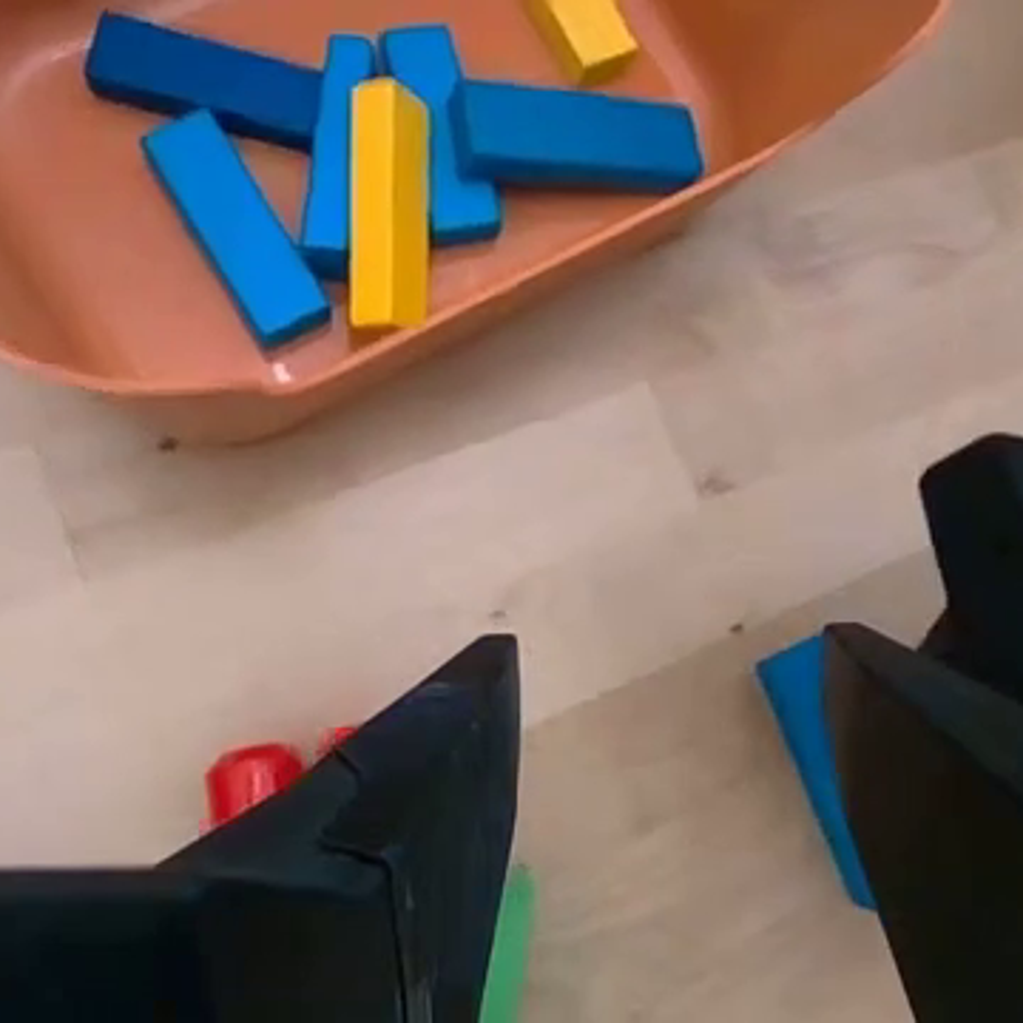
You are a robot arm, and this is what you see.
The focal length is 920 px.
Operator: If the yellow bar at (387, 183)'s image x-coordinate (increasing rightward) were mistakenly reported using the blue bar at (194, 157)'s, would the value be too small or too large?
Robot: too small
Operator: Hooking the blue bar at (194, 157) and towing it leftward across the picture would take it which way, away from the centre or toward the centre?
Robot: away from the centre
